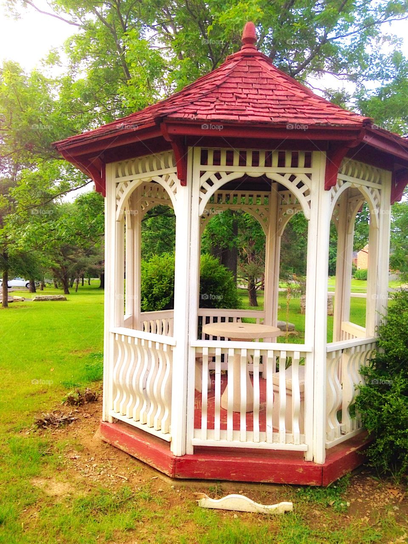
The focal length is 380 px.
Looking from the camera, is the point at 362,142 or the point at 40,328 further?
the point at 40,328

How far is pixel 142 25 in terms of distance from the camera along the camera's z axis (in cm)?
1047

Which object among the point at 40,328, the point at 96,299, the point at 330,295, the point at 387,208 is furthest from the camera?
the point at 96,299

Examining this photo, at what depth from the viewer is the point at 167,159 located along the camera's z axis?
3904 millimetres

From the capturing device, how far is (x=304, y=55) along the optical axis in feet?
30.9

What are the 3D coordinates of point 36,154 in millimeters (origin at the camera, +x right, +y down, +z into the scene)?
(-4346, -3057, 9820)

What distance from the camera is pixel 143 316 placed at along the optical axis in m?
5.91

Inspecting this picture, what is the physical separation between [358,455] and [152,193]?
431 centimetres

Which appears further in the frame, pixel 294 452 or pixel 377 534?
pixel 294 452

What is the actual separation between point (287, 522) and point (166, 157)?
3.51 meters

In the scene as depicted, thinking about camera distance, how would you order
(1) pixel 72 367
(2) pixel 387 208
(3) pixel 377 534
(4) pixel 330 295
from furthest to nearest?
1. (4) pixel 330 295
2. (1) pixel 72 367
3. (2) pixel 387 208
4. (3) pixel 377 534

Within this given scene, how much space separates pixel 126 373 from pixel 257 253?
12.1 meters

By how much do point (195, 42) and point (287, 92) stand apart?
20.2ft

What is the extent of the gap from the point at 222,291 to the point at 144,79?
5.01 m

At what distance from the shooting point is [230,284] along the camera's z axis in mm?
8633

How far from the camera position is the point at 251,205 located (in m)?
6.20

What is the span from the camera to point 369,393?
390cm

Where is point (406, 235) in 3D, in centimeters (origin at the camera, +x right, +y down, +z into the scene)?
(550, -99, 1029)

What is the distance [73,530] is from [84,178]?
868cm

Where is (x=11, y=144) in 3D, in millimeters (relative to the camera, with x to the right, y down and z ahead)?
(-4965, -3286, 9781)

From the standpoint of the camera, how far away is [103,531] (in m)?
3.03

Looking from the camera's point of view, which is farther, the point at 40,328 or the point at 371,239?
the point at 40,328

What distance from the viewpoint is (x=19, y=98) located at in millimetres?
9109
